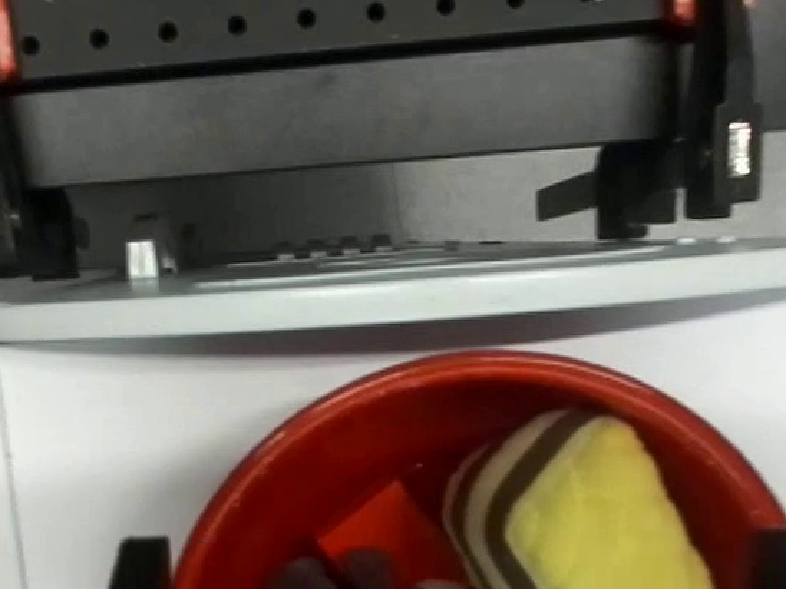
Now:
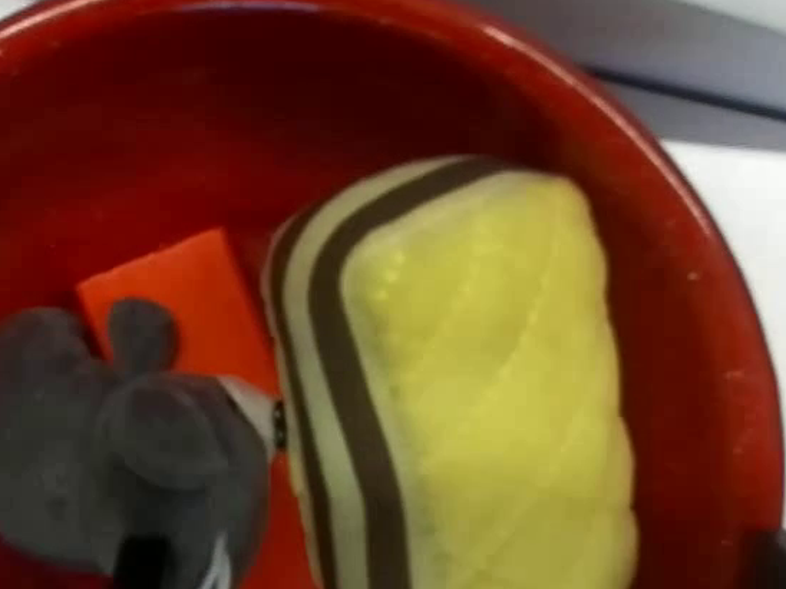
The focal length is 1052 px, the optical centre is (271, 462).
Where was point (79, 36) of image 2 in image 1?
[307, 434]
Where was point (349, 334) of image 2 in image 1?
[520, 564]
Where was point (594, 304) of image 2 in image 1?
[656, 497]
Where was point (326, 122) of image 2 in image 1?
[452, 417]
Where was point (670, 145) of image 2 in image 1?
[663, 334]
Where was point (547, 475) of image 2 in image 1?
out of view
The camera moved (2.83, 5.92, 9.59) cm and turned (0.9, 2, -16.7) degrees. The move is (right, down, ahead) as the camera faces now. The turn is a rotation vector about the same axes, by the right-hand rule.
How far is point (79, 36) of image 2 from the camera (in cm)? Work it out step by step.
Same point in image 1: (307, 434)
Lens distortion: small
With the camera's turn undone = (307, 434) rotated by (-0.9, -2, 16.7) degrees = (275, 457)
Shift in y = 457 - 36 = 421 px
Pixels from centre = 457 - 462 = -5 px
Depth = (focal length · move down - pixels from centre · move ahead) / shift = (1052 · 5.92 - (-5) · 9.59) / 421 = (6227.84 - (-47.95)) / 421 = 6275.79 / 421 = 14.9 cm
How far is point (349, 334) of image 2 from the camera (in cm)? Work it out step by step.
Same point in image 1: (520, 564)
Lens distortion: small
With the camera's turn undone = (520, 564) rotated by (-0.9, -2, 16.7) degrees = (441, 641)
Shift in y = 641 - 334 = 307 px
Pixels from centre = 641 - 462 = 179 px
Depth = (focal length · move down - pixels from centre · move ahead) / shift = (1052 · 5.92 - 179 · 9.59) / 307 = (6227.84 - 1716.61) / 307 = 4511.23 / 307 = 14.7 cm
